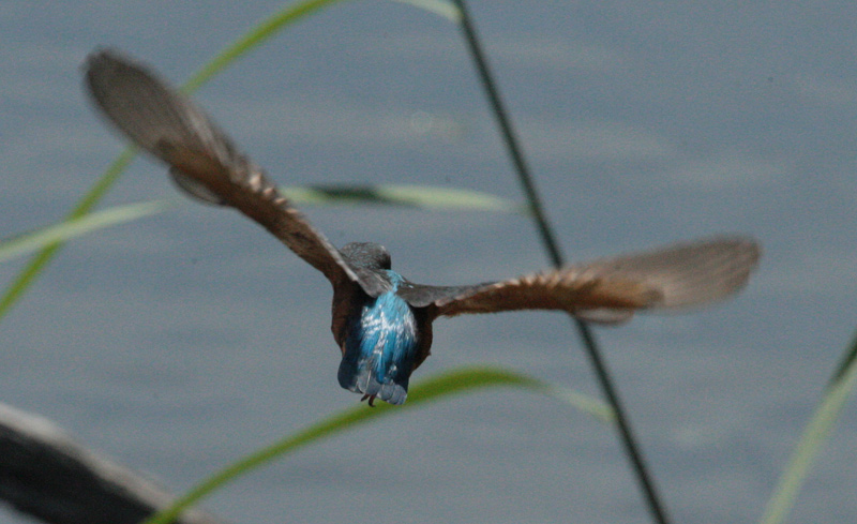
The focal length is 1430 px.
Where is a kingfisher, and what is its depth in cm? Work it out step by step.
Position in the image: (369, 274)
Endpoints: (95, 103), (727, 296)
Span in the image = sqrt((727 - 95)^2 + (296 - 103)^2) = 661 px
Actual span ≈ 22.5 cm
Depth = focal length * actual span / span in the image = 1430 * 22.5 / 661 = 48.7 cm
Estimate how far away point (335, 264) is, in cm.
49.8
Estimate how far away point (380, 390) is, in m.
0.46
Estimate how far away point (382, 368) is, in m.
0.48
